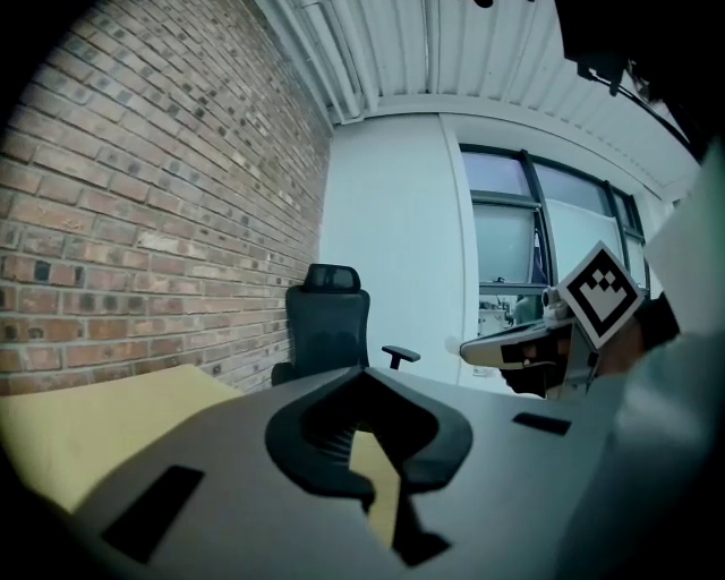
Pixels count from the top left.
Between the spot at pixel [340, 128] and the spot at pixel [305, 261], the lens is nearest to the spot at pixel [305, 261].
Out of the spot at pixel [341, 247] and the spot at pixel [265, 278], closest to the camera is the spot at pixel [265, 278].
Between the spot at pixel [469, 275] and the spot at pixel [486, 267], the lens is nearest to the spot at pixel [469, 275].
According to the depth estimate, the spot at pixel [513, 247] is 4.2 feet from the camera.
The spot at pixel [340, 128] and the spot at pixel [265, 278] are 5.6 feet apart.
